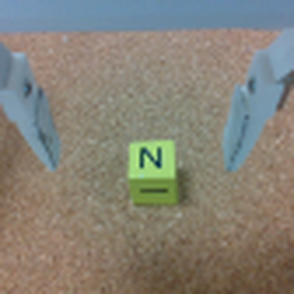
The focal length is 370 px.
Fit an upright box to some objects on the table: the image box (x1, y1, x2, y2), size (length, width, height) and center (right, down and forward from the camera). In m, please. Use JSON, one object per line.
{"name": "green letter cube", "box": [130, 140, 178, 203], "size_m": [0.036, 0.035, 0.036], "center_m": [0.006, 0.020, 0.279]}

